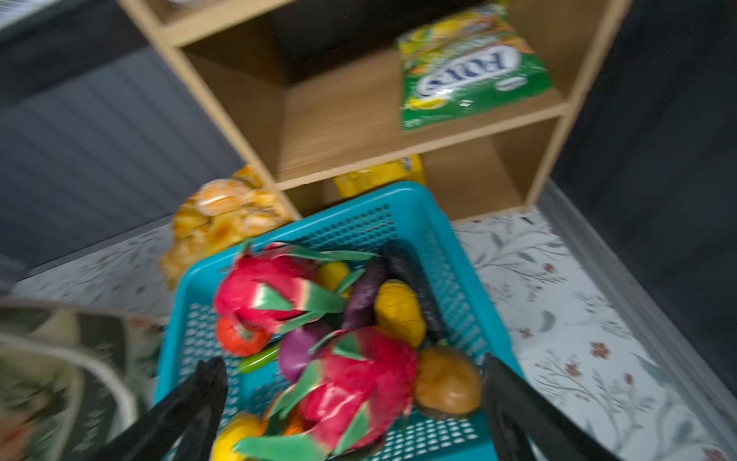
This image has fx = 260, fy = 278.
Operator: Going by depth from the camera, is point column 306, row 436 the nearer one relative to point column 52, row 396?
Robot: Yes
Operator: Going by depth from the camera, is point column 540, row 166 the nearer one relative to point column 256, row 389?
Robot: Yes
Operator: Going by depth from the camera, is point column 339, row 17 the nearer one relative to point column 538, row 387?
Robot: No
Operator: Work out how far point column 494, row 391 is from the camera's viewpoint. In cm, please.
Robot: 8.6 centimetres
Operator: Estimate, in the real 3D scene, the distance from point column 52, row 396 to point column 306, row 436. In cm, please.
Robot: 26.1 centimetres
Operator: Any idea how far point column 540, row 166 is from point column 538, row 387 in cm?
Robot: 22.9 centimetres
